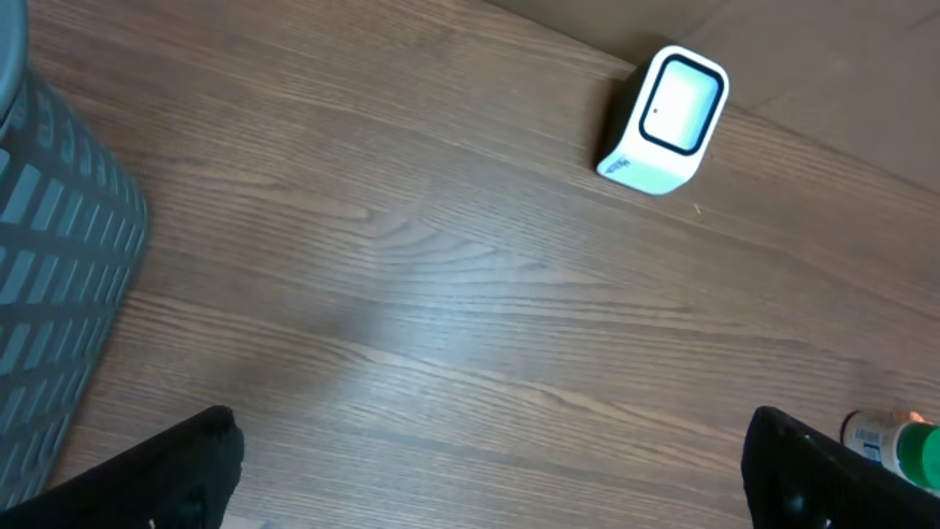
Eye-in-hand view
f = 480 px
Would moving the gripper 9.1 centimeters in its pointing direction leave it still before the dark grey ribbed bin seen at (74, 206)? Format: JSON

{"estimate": true}

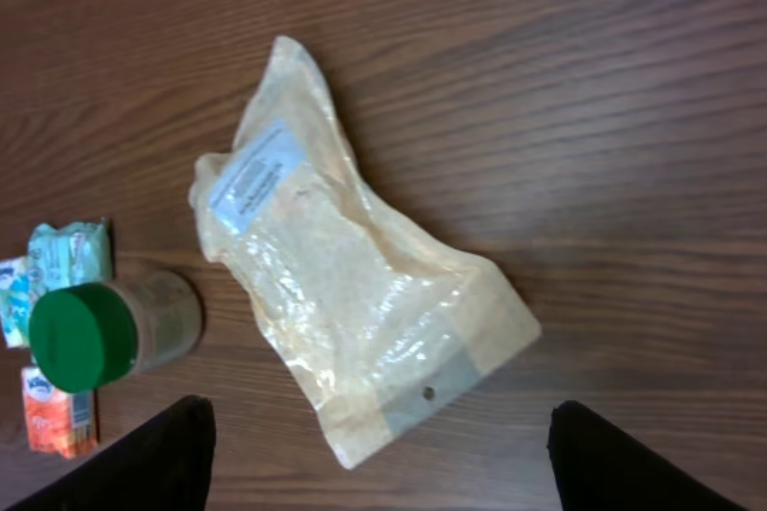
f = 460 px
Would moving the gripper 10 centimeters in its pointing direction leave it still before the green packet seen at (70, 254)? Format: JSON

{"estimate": true}

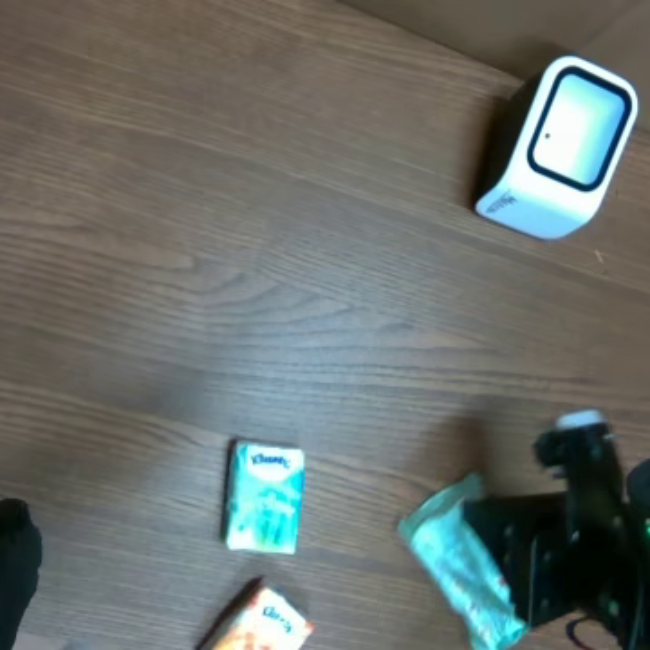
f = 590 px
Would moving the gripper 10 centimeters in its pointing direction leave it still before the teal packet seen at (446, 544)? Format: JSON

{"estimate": true}

